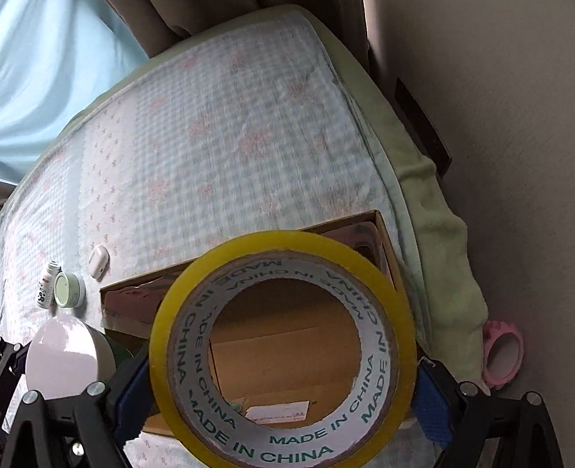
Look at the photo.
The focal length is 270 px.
[INFO] the jar located at column 63, row 357 to the yellow tape roll located at column 176, row 309 dist: 11 cm
[INFO] distance from camera to pixel column 370, row 346: 10 cm
[INFO] depth order pixel column 203, row 445 vs pixel column 125, row 131 - farther: pixel column 125, row 131
[INFO] deeper of the jar located at column 63, row 357 and pixel column 249, row 386: pixel column 249, row 386
[INFO] the yellow tape roll located at column 176, row 309 observed depth: 8 cm
[INFO] d(pixel column 249, row 386, pixel column 347, row 425): 24 cm
